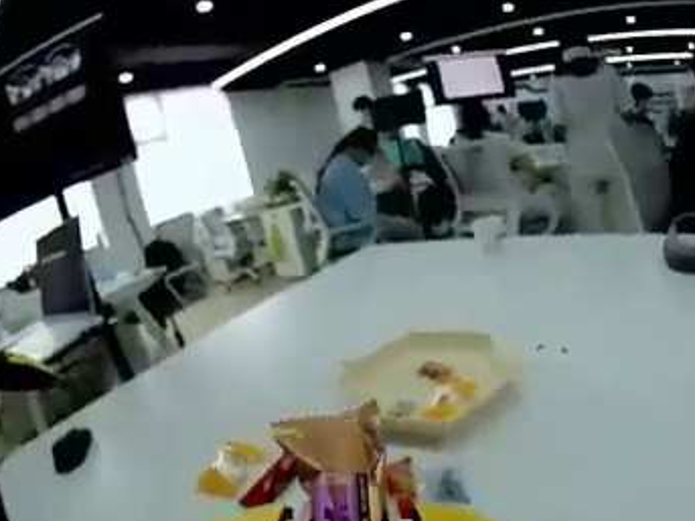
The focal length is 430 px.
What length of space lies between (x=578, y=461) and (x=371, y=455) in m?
0.294

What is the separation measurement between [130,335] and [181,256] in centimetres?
60.0

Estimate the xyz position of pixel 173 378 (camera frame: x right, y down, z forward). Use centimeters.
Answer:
(-31.8, 20.8, 71.4)

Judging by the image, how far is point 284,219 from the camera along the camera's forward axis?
4157mm

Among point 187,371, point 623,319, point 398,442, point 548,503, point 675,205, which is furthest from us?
point 675,205

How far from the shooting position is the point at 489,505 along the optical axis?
0.295 meters

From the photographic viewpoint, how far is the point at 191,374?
71.4cm

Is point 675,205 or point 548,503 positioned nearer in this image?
point 548,503

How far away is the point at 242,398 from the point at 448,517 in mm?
547

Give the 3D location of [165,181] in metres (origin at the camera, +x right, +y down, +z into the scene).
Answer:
(-2.276, -1.032, 4.998)

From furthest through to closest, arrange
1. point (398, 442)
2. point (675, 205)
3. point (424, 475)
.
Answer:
point (675, 205), point (398, 442), point (424, 475)

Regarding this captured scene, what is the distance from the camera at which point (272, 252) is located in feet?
14.582

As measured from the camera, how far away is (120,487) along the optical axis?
41.8cm

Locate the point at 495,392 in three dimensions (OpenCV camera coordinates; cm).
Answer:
(16.9, 14.7, 45.0)

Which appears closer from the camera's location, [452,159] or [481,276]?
[481,276]

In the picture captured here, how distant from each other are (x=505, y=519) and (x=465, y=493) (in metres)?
0.048

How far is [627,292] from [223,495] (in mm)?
655

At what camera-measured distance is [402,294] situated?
85.6 centimetres

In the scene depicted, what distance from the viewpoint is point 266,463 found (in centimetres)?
42.3

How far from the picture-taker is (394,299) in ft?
2.741

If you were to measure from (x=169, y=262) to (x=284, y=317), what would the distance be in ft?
6.284

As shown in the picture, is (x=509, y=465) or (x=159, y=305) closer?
(x=509, y=465)

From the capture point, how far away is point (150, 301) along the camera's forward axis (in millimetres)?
2297
